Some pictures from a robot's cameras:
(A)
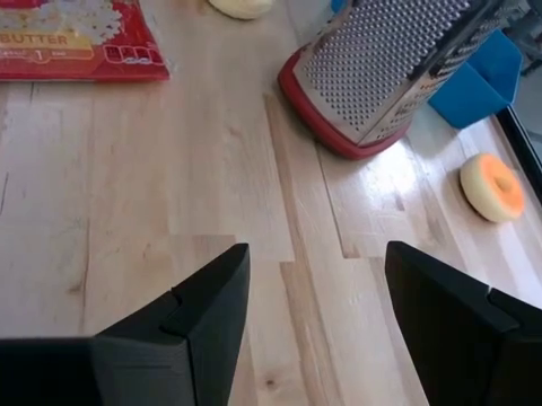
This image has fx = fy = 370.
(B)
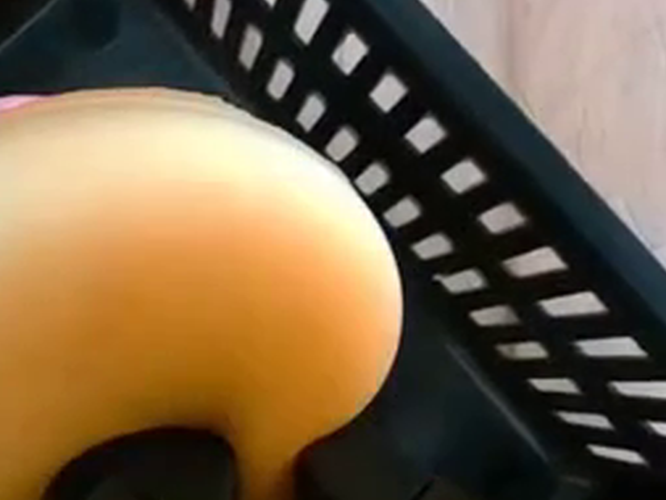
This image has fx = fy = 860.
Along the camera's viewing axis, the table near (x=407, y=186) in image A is 0.363 m out.
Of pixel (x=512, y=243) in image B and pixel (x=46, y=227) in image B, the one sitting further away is pixel (x=512, y=243) in image B.
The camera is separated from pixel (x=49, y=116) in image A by 0.235 m.
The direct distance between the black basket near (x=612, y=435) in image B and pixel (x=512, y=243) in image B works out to 0.038 m.
